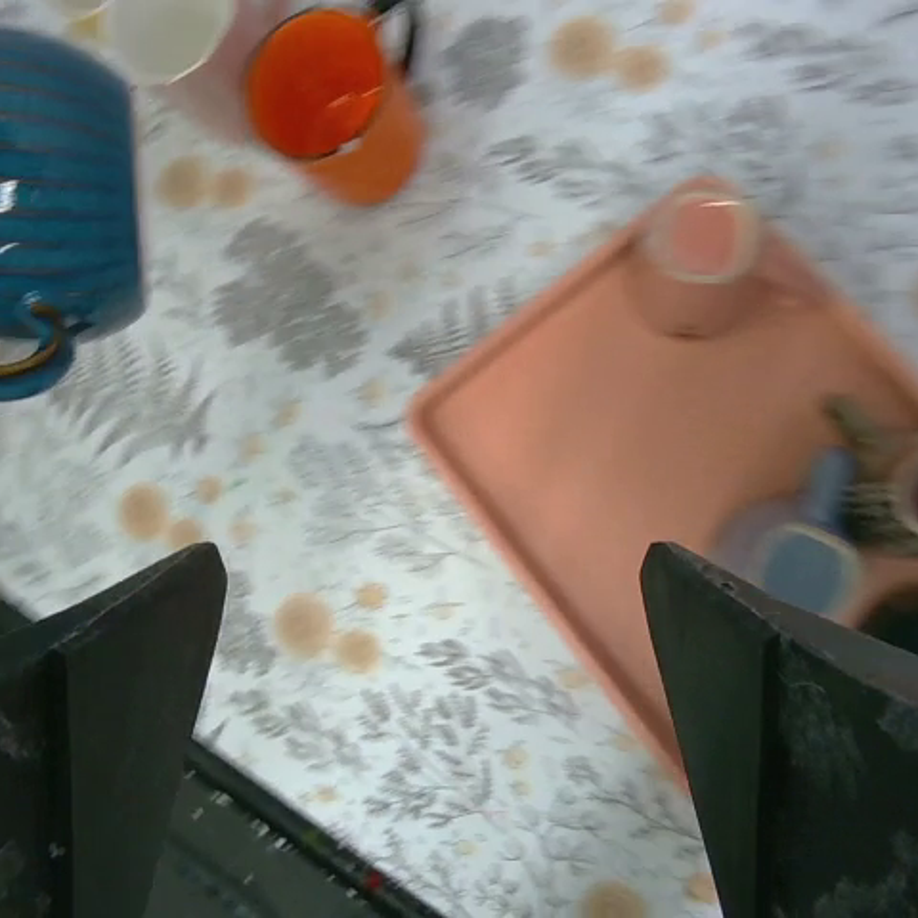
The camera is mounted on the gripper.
Measuring the gap starting at the pink mug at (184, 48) and ending at the gripper, which direction would the ruler point, from the camera's view, left or right?
A. right
B. left
=> A. right
After turning the image a quarter turn counterclockwise, would the pink mug sit below or above the orange cup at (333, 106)?
A. above
B. below
=> B. below
